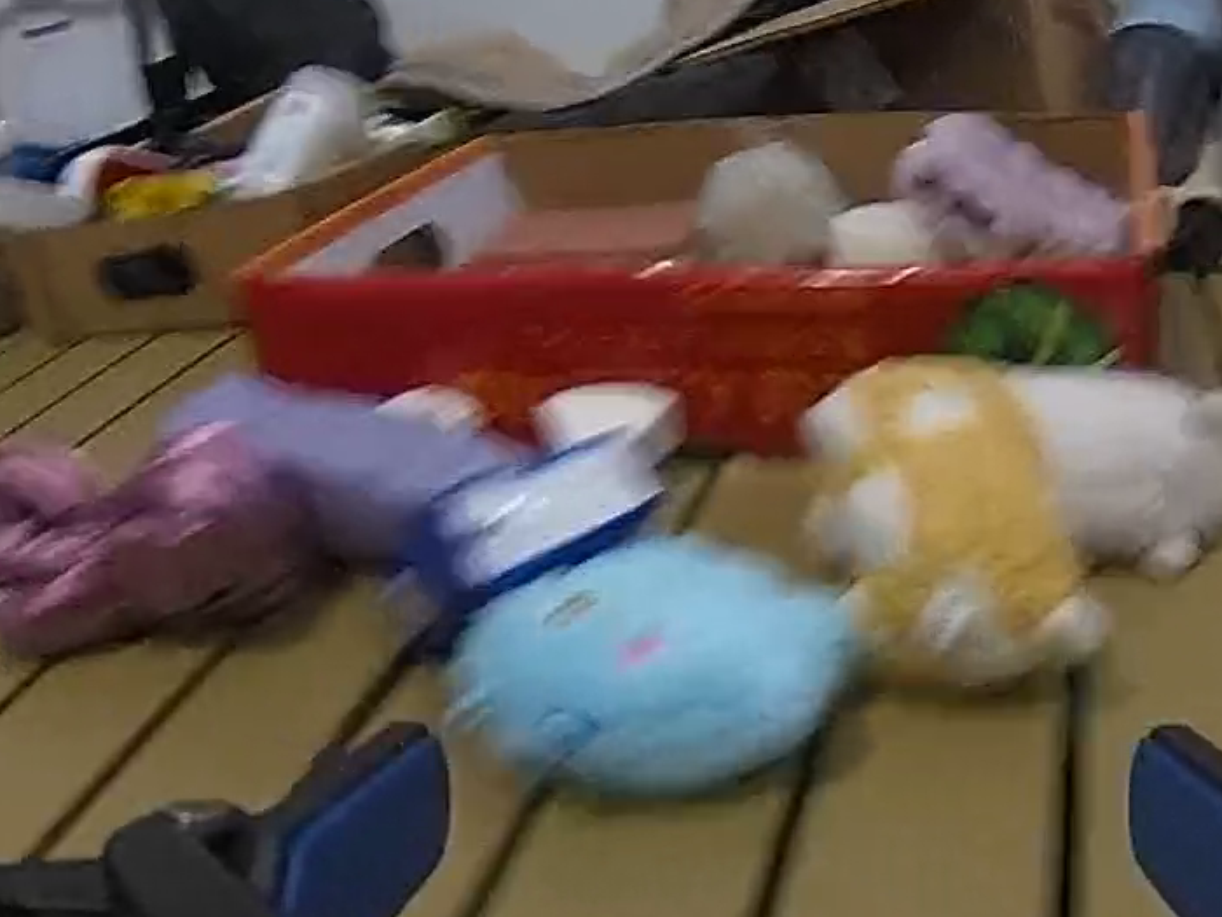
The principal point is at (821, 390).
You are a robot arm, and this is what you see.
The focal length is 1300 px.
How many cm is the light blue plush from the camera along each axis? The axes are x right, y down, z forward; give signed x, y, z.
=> (-3.2, 4.8, 27.3)
